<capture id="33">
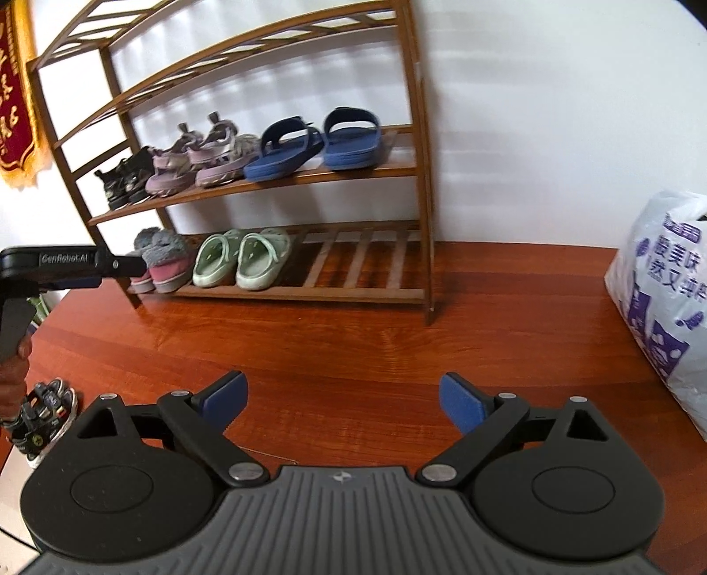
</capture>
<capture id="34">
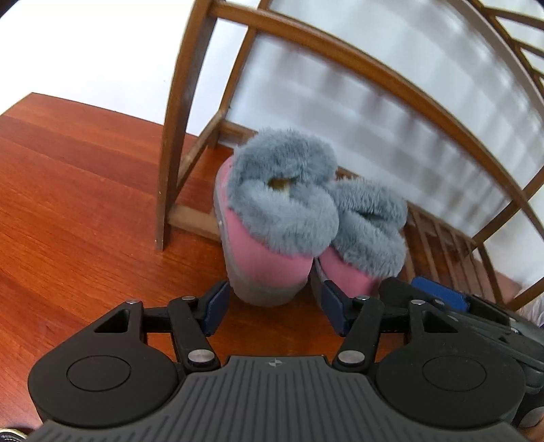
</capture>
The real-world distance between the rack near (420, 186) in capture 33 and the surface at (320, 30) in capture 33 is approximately 29.9cm.
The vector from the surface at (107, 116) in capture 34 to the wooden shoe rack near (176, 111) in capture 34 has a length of 34.8cm.
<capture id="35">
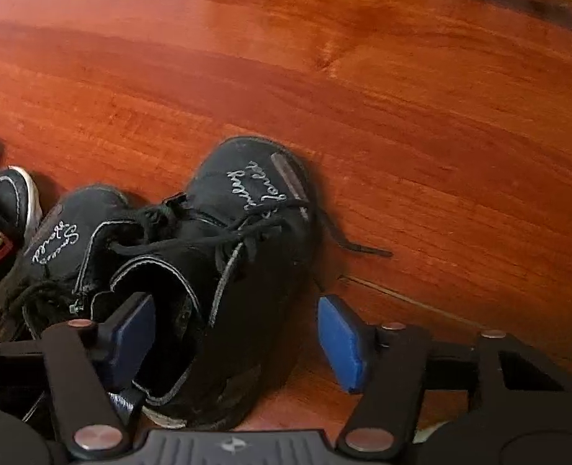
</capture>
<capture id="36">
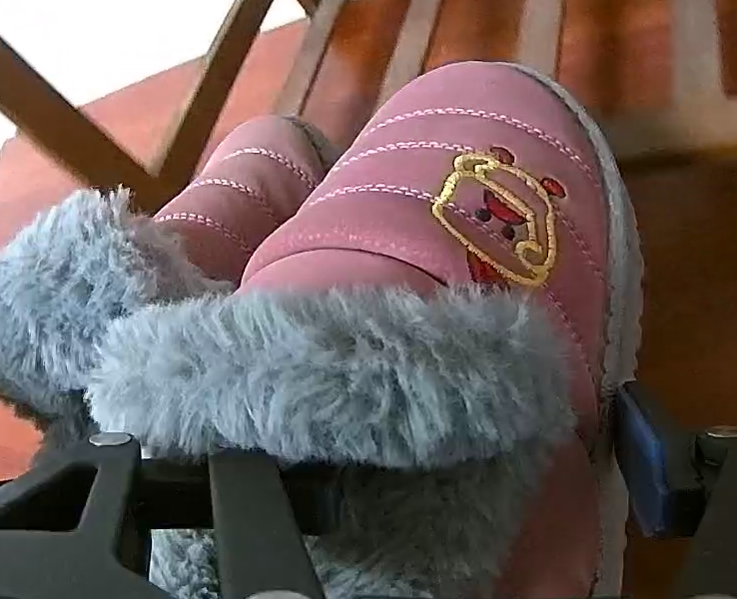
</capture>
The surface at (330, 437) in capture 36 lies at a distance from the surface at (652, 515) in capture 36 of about 4.5cm.
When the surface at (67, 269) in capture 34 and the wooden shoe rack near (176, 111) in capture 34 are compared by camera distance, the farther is the surface at (67, 269) in capture 34.
